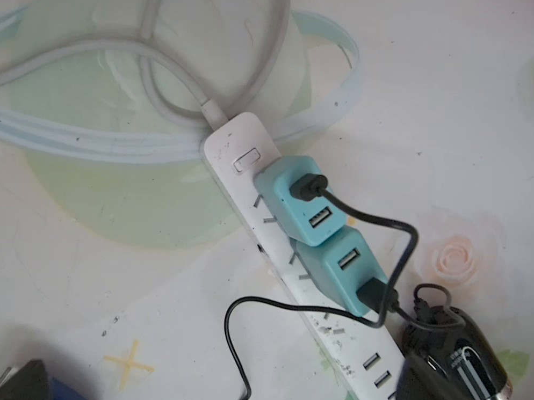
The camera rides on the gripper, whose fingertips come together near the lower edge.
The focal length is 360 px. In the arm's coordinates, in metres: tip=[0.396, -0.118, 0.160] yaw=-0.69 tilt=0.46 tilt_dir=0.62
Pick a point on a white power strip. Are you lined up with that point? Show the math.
White power strip: pixel (240, 150)
Where the gripper would land: (199, 251)
Error right in the image ≈ 0.024 m
Error up in the image ≈ 0.063 m
Image right, in the arm's axes = (cos(yaw), sin(yaw)) = (cos(-0.69), sin(-0.69)) = (0.771, -0.637)
Image up, in the arm's axes = (-sin(yaw), cos(yaw)) = (0.637, 0.771)
Move = error right × image right + error up × image up = 0.024 × (0.771, -0.637) + 0.063 × (0.637, 0.771) = (0.059, 0.033) m
New position = tip + move = (0.396, -0.118) + (0.059, 0.033) = (0.455, -0.085) m
Length of the move = √(0.059² + 0.033²) = 0.068 m
Lined up (within 0.02 m)? 0.068 ≥ 0.02, so no
